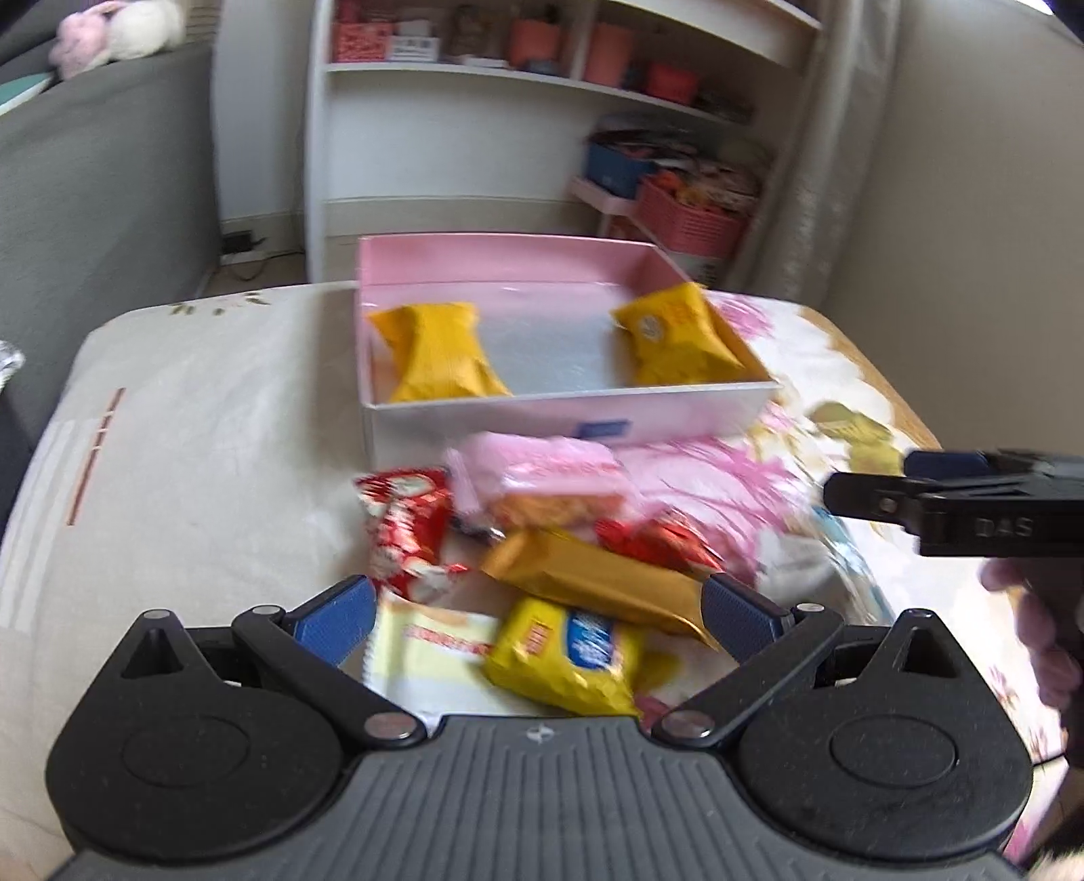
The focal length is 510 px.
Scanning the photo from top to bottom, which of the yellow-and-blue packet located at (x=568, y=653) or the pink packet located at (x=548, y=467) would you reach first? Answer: The pink packet.
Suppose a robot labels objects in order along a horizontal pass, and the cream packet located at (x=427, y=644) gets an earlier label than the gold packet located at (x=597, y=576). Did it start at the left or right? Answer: Left.
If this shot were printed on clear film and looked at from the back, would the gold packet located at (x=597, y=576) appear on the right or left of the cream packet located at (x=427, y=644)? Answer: Left.
